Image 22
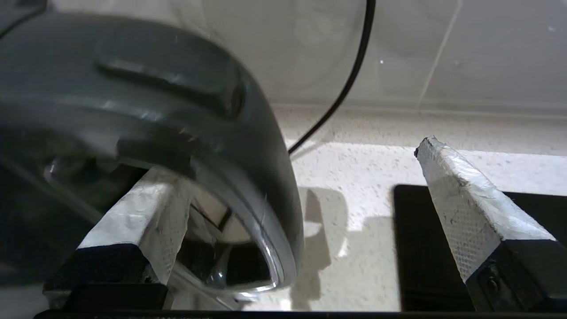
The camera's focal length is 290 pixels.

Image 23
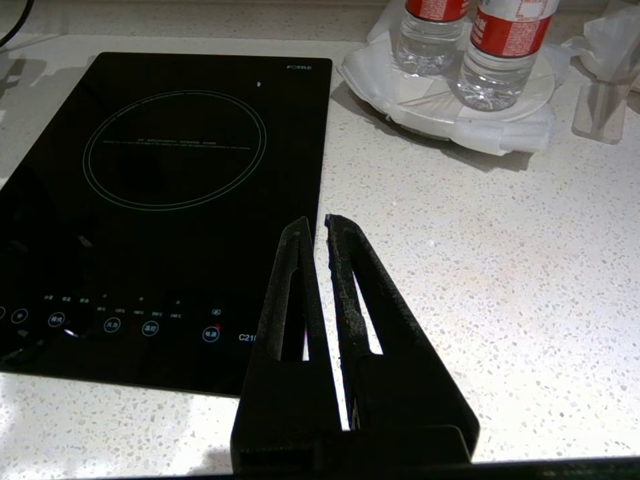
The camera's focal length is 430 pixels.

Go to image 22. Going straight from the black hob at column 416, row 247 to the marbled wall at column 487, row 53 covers 7.2 inches.
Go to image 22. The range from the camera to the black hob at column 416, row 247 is 10.4 inches.
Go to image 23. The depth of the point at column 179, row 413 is 11.0 inches.
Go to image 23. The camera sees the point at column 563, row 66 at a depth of 19.1 inches.
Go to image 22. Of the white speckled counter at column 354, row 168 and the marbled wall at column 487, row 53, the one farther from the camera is the white speckled counter.
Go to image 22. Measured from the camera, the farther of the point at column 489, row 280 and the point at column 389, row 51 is the point at column 389, row 51.
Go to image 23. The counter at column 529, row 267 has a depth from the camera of 14.2 inches.
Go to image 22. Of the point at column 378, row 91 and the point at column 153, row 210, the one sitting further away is the point at column 378, row 91.
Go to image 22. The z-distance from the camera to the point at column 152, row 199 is 3.3 inches.
